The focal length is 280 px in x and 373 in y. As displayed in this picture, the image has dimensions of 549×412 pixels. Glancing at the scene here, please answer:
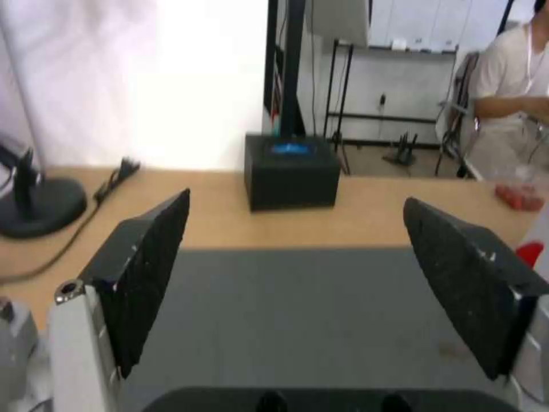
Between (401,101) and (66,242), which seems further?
(401,101)

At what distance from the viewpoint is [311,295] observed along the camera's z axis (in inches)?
18.49

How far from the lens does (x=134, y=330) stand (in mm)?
86

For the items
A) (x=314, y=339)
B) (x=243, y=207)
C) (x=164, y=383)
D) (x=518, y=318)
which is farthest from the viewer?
(x=243, y=207)

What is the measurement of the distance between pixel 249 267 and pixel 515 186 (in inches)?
31.38

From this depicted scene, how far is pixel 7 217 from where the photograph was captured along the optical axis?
1.626ft

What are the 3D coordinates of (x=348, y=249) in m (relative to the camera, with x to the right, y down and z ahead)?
(0.152, 0.063, 0.562)

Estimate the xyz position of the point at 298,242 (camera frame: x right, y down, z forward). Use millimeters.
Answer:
(50, 53, 563)

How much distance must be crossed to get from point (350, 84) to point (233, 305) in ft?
9.48

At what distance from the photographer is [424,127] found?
3.27m

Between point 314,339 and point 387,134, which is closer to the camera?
point 314,339

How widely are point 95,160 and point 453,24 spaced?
325.5cm

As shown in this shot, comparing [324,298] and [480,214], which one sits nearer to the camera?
[324,298]

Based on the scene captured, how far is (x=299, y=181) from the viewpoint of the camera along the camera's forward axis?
0.60 meters

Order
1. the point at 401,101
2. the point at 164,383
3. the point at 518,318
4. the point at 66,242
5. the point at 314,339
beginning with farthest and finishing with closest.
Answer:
the point at 401,101
the point at 66,242
the point at 314,339
the point at 164,383
the point at 518,318

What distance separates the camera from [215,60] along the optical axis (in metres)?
0.64

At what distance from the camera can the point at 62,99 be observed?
2.071ft

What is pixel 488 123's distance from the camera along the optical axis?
1775 mm

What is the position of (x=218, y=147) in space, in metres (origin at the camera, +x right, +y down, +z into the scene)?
(-0.144, -0.116, 0.721)

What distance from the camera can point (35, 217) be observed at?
50.4 centimetres

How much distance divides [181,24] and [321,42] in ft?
7.94

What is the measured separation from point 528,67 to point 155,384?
2.42 metres

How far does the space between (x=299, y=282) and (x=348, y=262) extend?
0.11 m
